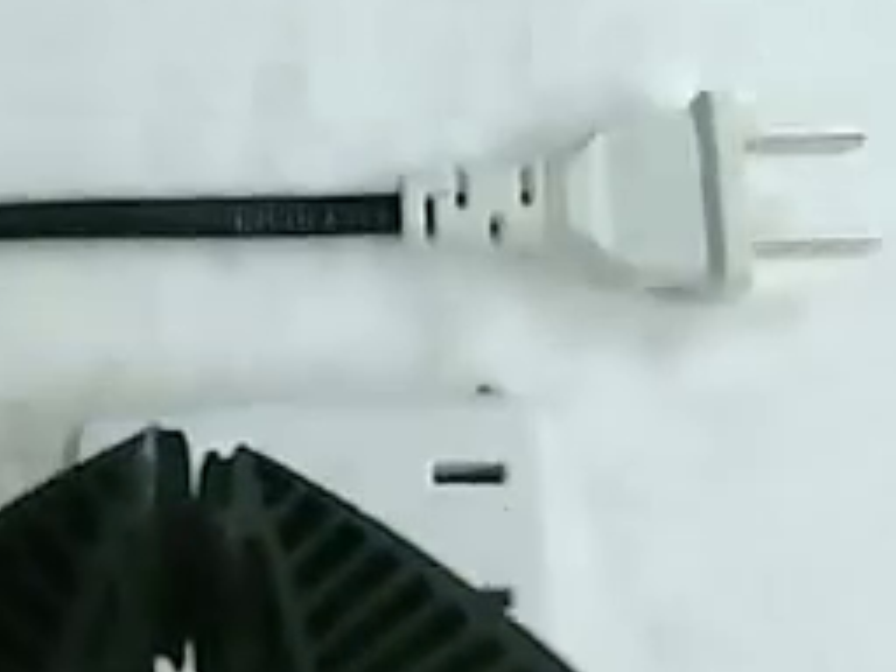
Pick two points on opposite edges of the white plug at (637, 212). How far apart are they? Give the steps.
Real span ≈ 2.0 cm
Opposite edges: (624, 113), (647, 287)
Span in the image = sqrt((647 - 624)^2 + (287 - 113)^2) = 176 px
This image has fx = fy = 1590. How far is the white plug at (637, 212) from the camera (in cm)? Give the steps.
Distance = focal length * real span / span in the image = 1590 * 2.0 / 176 = 18.1 cm
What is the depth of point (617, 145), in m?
0.184
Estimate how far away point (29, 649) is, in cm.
10.7
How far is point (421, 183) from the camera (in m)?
0.186
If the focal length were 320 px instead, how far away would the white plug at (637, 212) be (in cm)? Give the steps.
Distance = focal length * real span / span in the image = 320 * 2.0 / 176 = 3.6 cm
